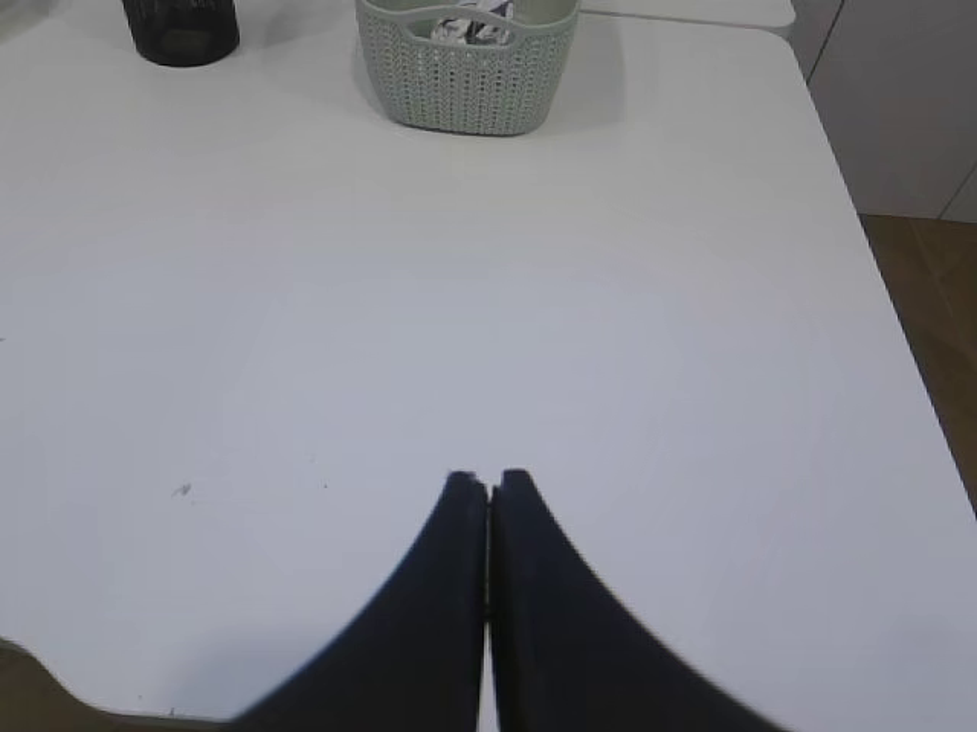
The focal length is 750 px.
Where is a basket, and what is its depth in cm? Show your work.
Position in the image: (466, 69)
Edges: (367, 68), (564, 68)
Apparent size = 564 - 367 = 197 px
Physical size: about 13.7 cm
Depth = focal length * physical size / apparent size = 750 * 13.7 / 197 = 52.2 cm
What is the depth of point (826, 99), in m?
1.357
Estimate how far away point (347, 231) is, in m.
0.475
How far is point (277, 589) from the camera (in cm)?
32.9
